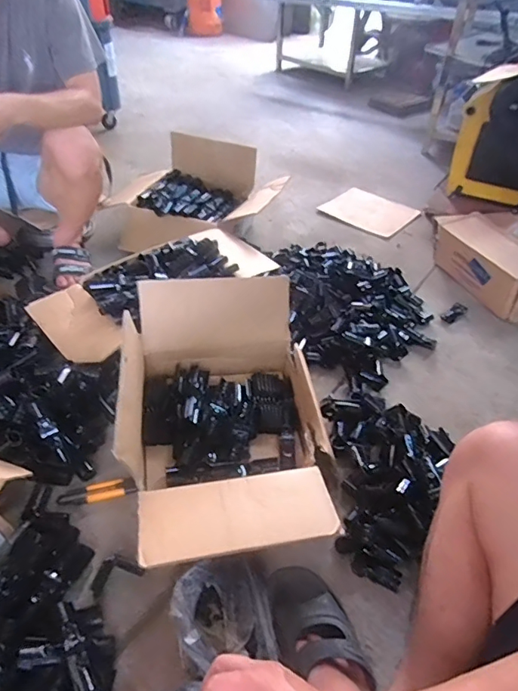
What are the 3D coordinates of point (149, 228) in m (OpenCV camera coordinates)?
(-0.330, -0.353, 1.442)

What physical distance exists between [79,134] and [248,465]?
889mm

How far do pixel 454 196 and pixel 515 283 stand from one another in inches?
22.35

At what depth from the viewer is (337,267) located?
4.256 feet

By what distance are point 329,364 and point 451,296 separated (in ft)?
1.606

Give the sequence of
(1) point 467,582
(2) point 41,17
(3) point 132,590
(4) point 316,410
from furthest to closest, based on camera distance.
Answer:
(2) point 41,17 → (4) point 316,410 → (3) point 132,590 → (1) point 467,582

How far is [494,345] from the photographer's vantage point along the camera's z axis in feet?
3.966

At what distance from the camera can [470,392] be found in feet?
3.640

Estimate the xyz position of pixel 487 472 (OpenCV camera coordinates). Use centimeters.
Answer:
(25.8, 14.3, 53.9)

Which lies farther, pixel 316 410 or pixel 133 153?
pixel 133 153

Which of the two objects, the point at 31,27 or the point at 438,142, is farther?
the point at 438,142

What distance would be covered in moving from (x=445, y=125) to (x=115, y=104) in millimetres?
1607

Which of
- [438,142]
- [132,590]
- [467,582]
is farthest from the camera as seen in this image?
[438,142]

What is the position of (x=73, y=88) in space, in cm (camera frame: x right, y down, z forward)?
(-45.4, -63.0, 116.9)

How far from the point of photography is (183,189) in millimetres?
1536

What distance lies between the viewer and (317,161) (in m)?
2.125

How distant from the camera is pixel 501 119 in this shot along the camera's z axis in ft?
4.795

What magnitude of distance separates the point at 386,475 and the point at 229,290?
461 mm

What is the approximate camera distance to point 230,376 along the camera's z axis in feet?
3.329

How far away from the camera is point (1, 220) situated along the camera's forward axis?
1.549 meters

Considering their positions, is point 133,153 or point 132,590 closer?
point 132,590

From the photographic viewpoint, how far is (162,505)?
0.736 m

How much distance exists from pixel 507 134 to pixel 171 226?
3.513ft
